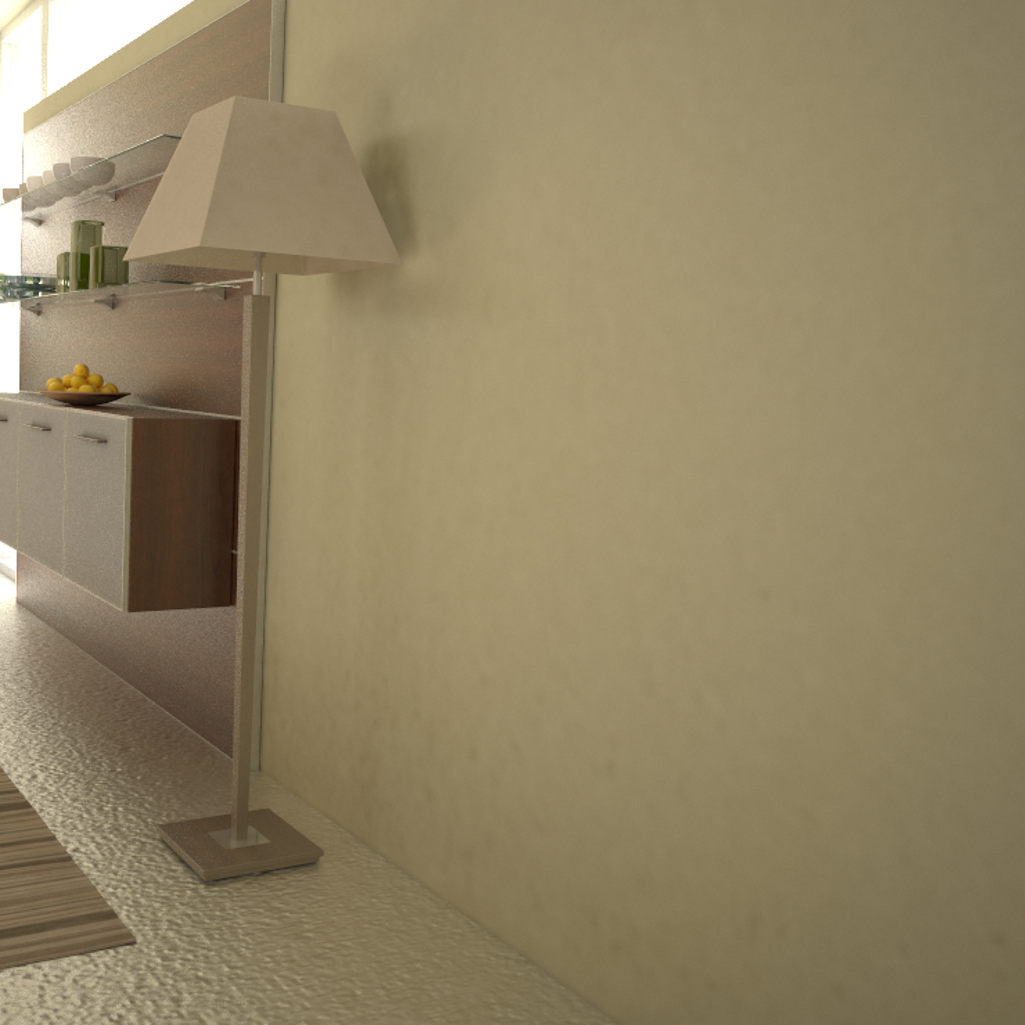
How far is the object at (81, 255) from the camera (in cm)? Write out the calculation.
Edge pixels: (87, 220), (83, 289)
Real size ≈ 25.0 cm
Size in the image = √((87 − 83)² + (289 − 220)²) = 69 px
Focal length ≈ 1230 px
Depth = focal length × real size ÷ size in the image = 1230 × 25.0 ÷ 69 = 445.7 cm
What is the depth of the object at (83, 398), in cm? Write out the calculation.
Edge pixels: (38, 391), (129, 395)
Real size ≈ 32.7 cm
Size in the image = √((129 − 38)² + (395 − 391)²) = 91 px
Depth = focal length × real size ÷ size in the image = 1230 × 32.7 ÷ 91 = 442.0 cm
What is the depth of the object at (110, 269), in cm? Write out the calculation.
Edge pixels: (103, 245), (103, 287)
Real size ≈ 14.6 cm
Size in the image = 287 − 245 = 42 px
Depth = focal length × real size ÷ size in the image = 1230 × 14.6 ÷ 42 = 427.6 cm
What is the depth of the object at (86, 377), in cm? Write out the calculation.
Edge pixels: (45, 385), (117, 388)
Real size ≈ 25.8 cm
Size in the image = √((117 − 45)² + (388 − 385)²) = 72 px
Depth = focal length × real size ÷ size in the image = 1230 × 25.8 ÷ 72 = 440.8 cm
